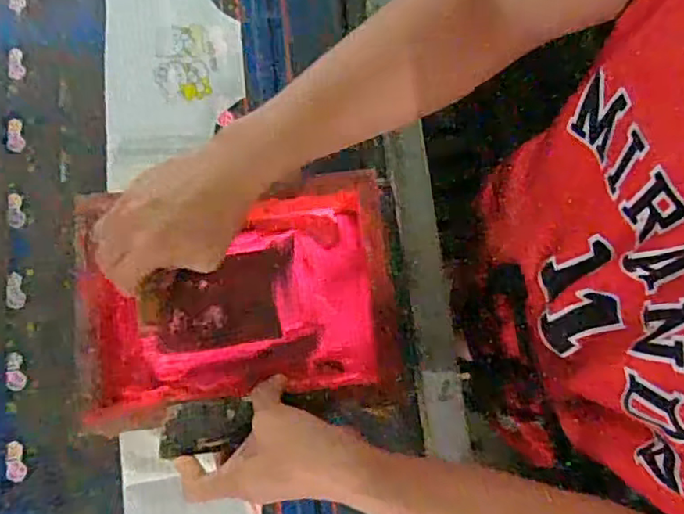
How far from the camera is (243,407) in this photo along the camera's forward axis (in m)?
0.512

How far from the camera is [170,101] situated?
2.016 ft

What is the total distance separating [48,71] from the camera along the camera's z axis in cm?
63.3

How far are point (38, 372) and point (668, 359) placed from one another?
1.712 ft

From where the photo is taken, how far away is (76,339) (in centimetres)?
57.7

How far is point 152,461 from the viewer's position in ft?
1.828

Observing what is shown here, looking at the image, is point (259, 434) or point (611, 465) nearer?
point (611, 465)

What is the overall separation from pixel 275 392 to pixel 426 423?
0.141 metres

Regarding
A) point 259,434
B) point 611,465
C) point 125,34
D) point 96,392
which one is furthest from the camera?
point 125,34

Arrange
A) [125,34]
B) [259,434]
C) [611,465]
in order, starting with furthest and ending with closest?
[125,34] → [259,434] → [611,465]

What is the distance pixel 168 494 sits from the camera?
1.817 ft

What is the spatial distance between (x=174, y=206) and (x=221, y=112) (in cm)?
20.3

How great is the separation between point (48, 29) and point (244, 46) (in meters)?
0.202

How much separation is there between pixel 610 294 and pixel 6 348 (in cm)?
51.9

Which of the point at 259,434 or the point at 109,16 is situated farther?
the point at 109,16

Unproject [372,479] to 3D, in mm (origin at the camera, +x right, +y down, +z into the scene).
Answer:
(22, 154, 437)

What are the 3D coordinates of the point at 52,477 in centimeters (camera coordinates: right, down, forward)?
(-25.0, 19.1, 57.1)

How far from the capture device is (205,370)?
1.856ft

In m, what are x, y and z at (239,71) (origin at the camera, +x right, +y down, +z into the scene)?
(-0.102, -0.186, 0.621)

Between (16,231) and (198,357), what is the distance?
214 mm

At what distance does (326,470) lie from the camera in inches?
17.70

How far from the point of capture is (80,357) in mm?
574

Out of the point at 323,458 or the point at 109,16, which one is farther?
the point at 109,16
